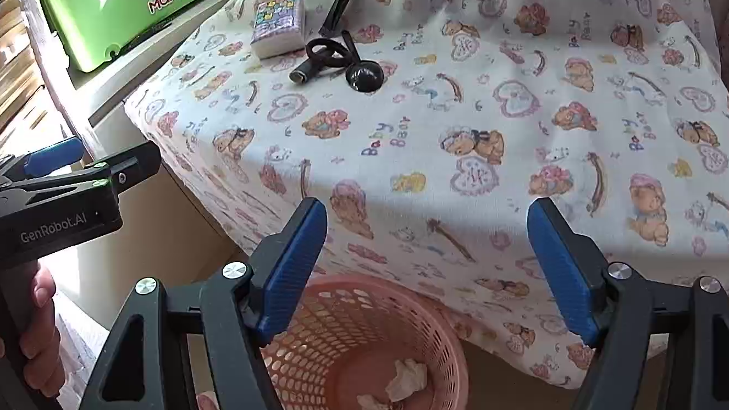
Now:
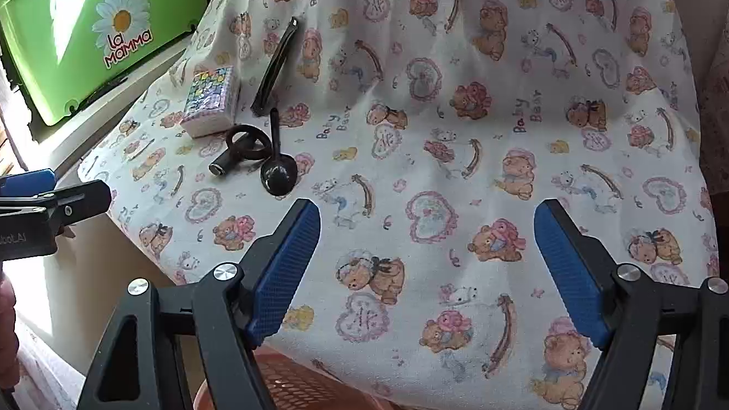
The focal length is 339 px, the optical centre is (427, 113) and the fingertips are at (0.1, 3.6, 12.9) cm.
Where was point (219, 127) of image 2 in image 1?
[290, 47]
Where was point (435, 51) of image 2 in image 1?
out of view
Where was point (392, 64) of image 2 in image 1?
out of view
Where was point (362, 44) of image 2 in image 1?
out of view
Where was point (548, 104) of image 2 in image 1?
[596, 25]
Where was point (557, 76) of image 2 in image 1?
[603, 2]
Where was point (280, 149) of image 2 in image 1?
[360, 58]
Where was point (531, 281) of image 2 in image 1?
[608, 147]
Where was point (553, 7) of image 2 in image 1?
out of view
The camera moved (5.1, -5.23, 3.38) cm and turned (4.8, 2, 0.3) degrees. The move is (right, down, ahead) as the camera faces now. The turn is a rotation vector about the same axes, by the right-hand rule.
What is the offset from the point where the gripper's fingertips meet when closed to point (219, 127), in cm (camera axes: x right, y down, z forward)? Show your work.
Match in image 1: (290, 47)
Lens distortion: too large to triangulate
Depth by eye ≈ 27.7 cm
Right of the camera ≈ -19.7 cm
Down from the camera ≈ 1.3 cm
From the fingertips = (right, down, depth) - fingertips = (-19.7, 1.3, 27.7) - (0.1, 3.6, 12.9) = (-19.8, -2.3, 14.8) cm
Would closing now pinch that exact spot? no
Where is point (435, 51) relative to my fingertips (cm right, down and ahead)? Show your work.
Match in image 1: out of view, so can't triangulate
Depth by eye ≈ 27.1 cm
Right of the camera = (x - centre x) × depth / focal length = (435 - 427) × 27.1 / 339 = 0.6 cm
Down from the camera = (y - centre y) × depth / focal length = (51 - 113) × 27.1 / 339 = -5.0 cm
From the fingertips = (right, down, depth) - fingertips = (0.6, -5.0, 27.1) - (0.1, 3.6, 12.9) = (0.5, -8.6, 14.2) cm
Would closing now pinch that exact spot? no
